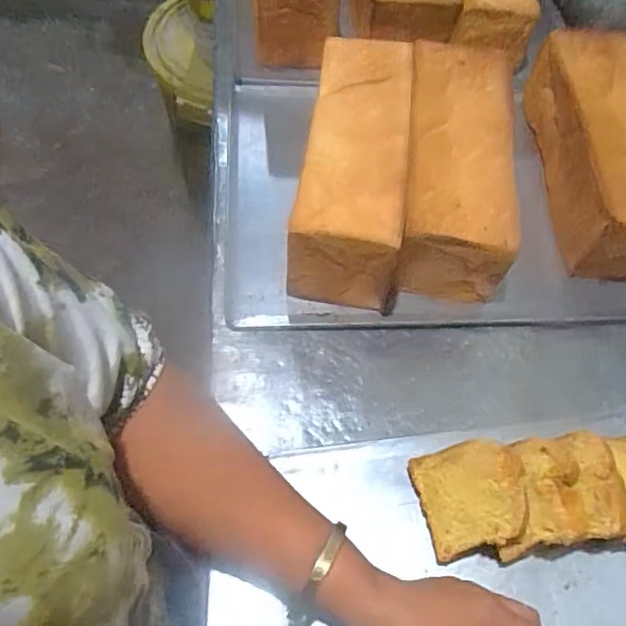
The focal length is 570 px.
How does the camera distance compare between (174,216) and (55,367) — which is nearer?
(55,367)

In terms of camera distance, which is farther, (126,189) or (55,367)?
(126,189)

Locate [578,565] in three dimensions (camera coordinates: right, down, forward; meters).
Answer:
(0.204, 0.194, 0.437)

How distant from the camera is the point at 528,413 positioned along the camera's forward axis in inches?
19.48

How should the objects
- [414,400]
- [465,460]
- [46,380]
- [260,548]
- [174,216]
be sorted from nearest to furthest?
1. [46,380]
2. [260,548]
3. [465,460]
4. [414,400]
5. [174,216]

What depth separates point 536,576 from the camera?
43.3 cm

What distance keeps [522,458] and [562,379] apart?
0.412 ft

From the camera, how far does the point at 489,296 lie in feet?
1.799

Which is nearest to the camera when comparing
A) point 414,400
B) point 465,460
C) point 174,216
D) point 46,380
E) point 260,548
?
point 46,380

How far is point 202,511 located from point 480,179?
37.7 cm

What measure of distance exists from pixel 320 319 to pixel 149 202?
1605mm

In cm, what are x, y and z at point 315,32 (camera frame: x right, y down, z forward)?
(0.3, -35.4, 71.8)

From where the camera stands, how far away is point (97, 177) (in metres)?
2.052

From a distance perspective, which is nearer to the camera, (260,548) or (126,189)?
(260,548)

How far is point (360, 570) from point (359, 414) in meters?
0.155

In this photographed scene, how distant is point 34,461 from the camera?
0.208 metres

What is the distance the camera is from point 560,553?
1.447 feet

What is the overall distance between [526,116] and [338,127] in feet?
0.952

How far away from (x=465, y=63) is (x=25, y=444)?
572 millimetres

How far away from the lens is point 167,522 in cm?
34.6

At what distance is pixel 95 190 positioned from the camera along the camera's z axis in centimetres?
202.5

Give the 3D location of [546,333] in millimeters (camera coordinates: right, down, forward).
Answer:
(223, 19, 543)

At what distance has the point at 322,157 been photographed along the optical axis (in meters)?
0.520
